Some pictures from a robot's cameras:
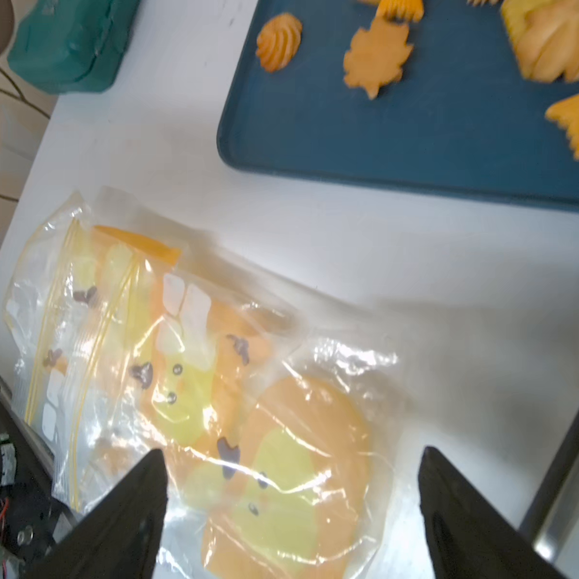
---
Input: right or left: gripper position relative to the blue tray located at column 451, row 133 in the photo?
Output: Left.
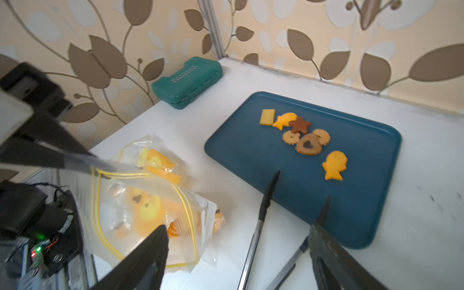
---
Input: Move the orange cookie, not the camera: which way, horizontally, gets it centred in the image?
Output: Left.
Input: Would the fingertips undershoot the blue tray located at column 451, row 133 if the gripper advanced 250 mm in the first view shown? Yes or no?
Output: No.
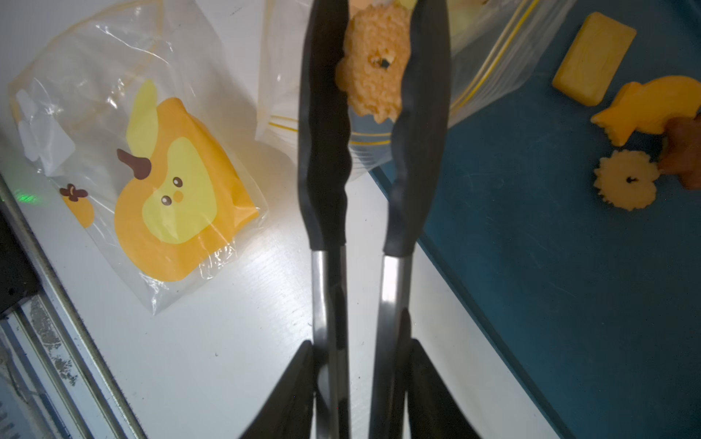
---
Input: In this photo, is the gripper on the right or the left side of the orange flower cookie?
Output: Left.
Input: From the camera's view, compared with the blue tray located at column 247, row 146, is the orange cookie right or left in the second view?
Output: Right.
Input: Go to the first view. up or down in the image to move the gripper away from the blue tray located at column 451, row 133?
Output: Down.
